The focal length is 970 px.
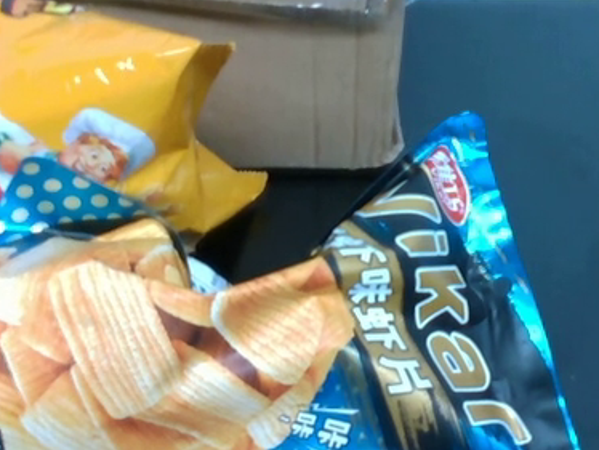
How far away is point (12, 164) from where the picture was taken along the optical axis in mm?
365

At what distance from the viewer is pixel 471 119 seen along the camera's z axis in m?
0.399

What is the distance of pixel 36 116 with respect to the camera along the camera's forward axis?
0.363 metres

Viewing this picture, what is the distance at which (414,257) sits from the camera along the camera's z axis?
36.7 centimetres

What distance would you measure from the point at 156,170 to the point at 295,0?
0.310ft

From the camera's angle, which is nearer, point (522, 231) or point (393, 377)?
point (393, 377)

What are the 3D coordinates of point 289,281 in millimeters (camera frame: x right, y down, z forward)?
(-4, 19, 327)

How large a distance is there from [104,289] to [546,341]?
0.170m

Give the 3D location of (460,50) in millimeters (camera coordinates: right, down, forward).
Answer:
(99, -108, 600)

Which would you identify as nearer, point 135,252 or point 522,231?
point 135,252

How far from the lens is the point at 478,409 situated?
1.148 feet

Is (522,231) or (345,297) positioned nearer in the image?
(345,297)

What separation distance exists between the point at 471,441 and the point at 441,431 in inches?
0.47

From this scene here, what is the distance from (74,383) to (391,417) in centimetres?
11.2

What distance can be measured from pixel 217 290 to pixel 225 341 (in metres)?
0.038

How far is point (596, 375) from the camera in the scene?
39.3cm

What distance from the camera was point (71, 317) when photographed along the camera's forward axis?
307 mm

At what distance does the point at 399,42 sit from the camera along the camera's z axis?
0.445 metres

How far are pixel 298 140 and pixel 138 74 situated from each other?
124mm

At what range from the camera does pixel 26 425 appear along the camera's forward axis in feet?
1.032

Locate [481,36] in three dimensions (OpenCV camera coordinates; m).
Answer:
(0.115, -0.119, 0.613)
